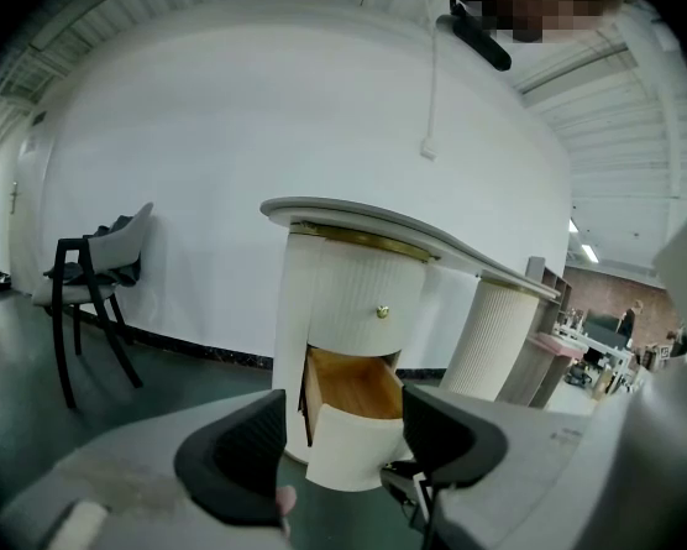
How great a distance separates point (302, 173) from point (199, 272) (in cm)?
66.1

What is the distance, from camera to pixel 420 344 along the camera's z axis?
3.318 ft

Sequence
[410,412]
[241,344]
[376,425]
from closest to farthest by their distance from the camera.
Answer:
[410,412] → [376,425] → [241,344]

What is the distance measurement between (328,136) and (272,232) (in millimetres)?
517

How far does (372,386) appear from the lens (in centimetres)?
49.0

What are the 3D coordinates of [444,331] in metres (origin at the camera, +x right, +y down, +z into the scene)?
(0.625, 0.342, 1.032)

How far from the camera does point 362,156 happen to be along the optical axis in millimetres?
811

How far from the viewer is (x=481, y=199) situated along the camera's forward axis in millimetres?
960

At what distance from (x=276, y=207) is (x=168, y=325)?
39.22 inches

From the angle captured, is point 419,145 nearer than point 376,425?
No

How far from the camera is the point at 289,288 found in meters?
0.407

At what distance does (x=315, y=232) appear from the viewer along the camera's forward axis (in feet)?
1.185

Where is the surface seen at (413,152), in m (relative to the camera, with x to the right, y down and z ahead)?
(0.355, -0.635, 0.849)

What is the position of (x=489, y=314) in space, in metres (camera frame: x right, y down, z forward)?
(0.590, 0.146, 0.624)

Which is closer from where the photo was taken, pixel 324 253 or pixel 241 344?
pixel 324 253

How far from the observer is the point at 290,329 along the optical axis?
406 mm

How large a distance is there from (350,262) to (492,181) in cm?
127.2

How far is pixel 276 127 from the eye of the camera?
722mm

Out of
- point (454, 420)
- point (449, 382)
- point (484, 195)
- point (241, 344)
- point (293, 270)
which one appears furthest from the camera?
point (484, 195)

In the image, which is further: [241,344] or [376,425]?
[241,344]

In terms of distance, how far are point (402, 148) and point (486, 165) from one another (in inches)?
24.25

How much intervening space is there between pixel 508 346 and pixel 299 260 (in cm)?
86.0

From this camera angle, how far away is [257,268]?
80.5 cm
